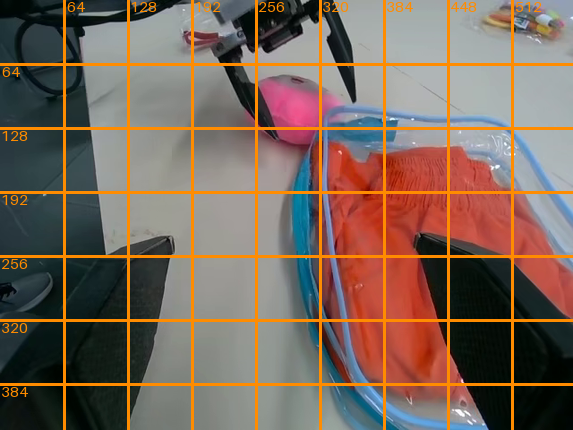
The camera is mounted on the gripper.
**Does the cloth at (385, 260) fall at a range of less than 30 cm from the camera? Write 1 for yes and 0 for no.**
1

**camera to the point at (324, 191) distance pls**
approx. 24.5 cm

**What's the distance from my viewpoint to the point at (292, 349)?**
approx. 19.7 cm

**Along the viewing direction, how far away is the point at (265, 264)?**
approx. 23.8 cm

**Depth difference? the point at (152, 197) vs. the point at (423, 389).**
approx. 11.3 cm

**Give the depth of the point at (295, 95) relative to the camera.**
approx. 29.6 cm

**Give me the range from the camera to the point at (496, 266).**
approx. 7.1 cm

